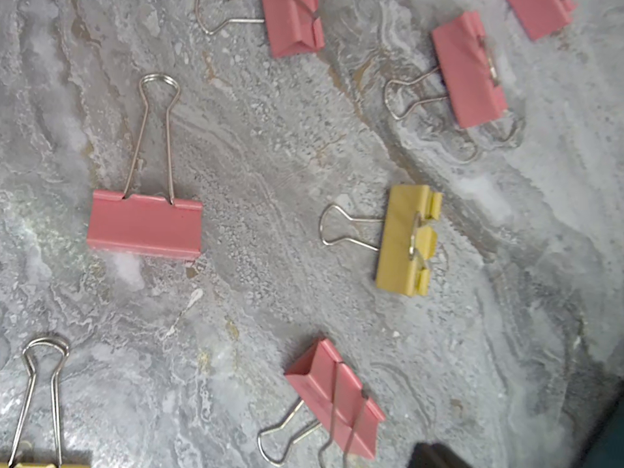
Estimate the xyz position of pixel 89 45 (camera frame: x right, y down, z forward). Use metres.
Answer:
(-0.101, -0.081, 0.179)

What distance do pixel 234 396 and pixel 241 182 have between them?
9.9cm

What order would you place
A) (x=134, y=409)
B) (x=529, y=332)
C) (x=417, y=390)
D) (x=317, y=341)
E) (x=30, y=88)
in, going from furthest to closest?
(x=529, y=332)
(x=417, y=390)
(x=317, y=341)
(x=134, y=409)
(x=30, y=88)

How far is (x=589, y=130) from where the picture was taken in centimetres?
28.7

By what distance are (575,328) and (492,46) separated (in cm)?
15.3

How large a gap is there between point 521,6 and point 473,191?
0.306ft

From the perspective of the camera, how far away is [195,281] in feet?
0.68

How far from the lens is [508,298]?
0.898 ft

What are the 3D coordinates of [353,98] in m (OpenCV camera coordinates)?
(0.018, -0.064, 0.232)

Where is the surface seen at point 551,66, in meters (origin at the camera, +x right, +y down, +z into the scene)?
(0.124, -0.086, 0.275)

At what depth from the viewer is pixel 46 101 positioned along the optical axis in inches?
6.83

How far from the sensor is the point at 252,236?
0.707 ft

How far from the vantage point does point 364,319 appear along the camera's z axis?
0.792 ft

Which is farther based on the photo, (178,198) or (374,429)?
(374,429)

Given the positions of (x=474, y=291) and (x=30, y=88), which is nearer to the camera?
(x=30, y=88)

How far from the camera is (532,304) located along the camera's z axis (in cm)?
28.0

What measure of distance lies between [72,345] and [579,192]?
0.920ft

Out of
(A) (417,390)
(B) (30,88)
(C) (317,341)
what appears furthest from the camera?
(A) (417,390)

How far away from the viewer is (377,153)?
238mm

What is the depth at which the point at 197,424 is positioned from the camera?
0.691 ft

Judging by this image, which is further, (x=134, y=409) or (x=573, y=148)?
(x=573, y=148)

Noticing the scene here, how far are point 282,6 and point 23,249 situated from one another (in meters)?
0.16

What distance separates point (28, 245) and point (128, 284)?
48 millimetres
